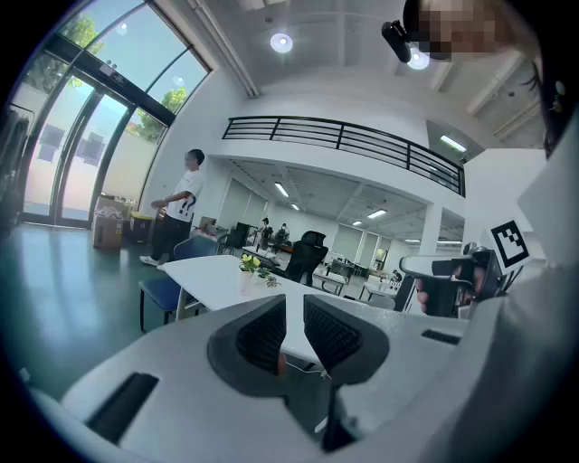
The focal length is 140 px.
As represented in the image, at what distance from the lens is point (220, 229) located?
11.708ft

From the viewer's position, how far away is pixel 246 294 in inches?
23.76

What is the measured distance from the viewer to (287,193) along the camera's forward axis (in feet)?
15.077

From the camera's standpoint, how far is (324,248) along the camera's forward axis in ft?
5.321

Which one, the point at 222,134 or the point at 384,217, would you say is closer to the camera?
the point at 222,134

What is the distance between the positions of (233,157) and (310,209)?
114.95 inches

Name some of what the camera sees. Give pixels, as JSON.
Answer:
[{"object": "person standing", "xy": [180, 212]}]

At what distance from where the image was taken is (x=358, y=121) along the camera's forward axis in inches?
92.10

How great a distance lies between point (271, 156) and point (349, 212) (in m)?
3.172

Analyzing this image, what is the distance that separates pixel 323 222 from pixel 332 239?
684mm

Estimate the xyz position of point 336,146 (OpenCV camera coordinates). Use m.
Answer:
(0.919, -1.725, 2.460)

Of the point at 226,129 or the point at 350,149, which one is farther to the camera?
the point at 226,129

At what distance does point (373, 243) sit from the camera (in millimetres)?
4396

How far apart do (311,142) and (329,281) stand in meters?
2.787

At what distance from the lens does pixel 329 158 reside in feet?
7.509

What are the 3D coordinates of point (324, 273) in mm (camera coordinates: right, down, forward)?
(595, 778, 2345)

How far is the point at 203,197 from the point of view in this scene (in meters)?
3.277
